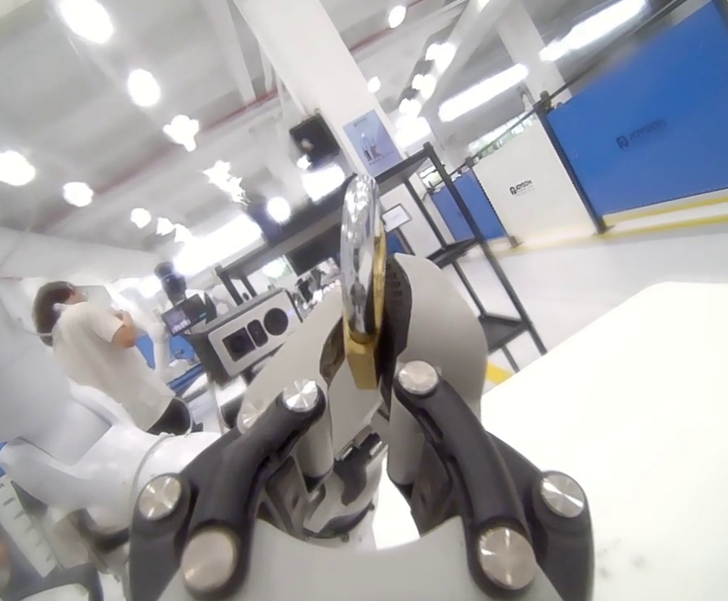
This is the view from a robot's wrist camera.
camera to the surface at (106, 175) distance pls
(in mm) approximately 5046 mm
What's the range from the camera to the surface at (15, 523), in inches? approximately 97.3 in
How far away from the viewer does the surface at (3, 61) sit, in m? approximately 2.981 m
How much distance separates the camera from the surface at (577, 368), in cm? approximately 54.5 cm
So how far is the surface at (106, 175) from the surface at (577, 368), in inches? approximately 237.8 in
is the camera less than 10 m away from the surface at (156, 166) yes
